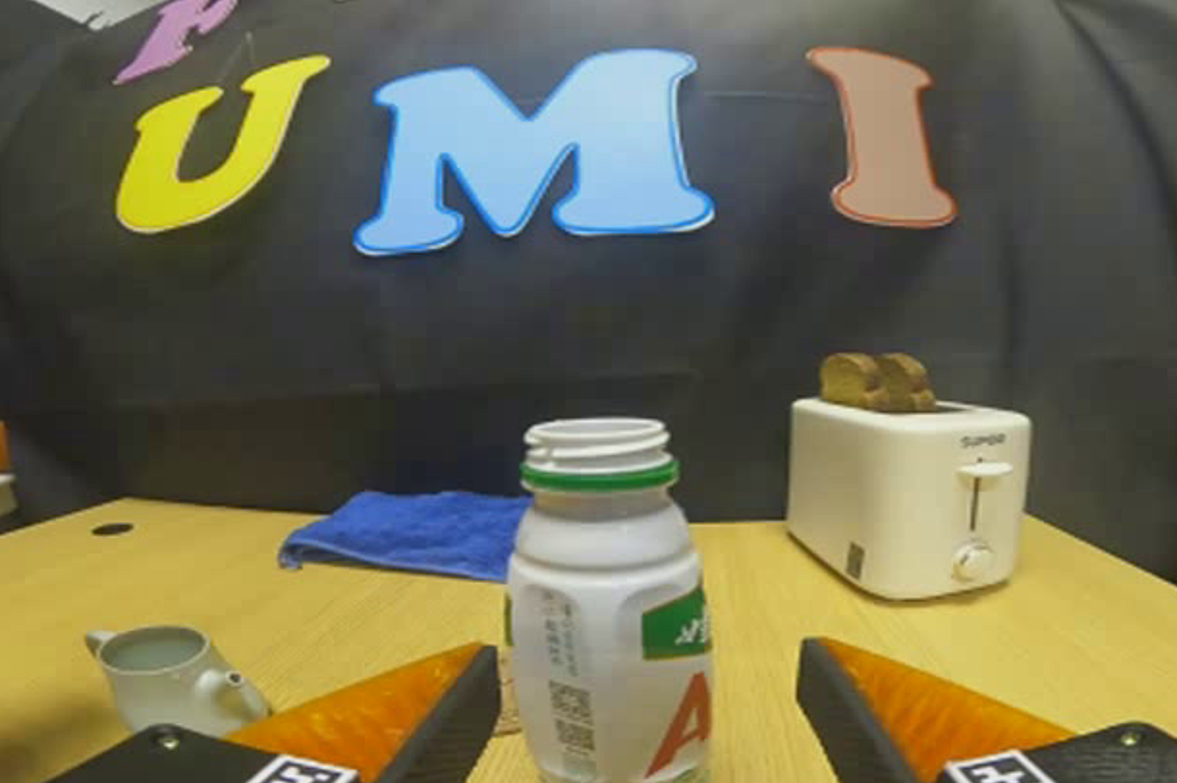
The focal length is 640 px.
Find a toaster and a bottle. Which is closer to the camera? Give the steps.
Toaster: at (903, 479), depth ≈ 40.6 cm
Bottle: at (604, 571), depth ≈ 17.5 cm
Compare the depths: 17.5 < 40.6
Answer: bottle
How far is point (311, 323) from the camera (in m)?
0.605
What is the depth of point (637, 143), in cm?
53.2
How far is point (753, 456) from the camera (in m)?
0.598
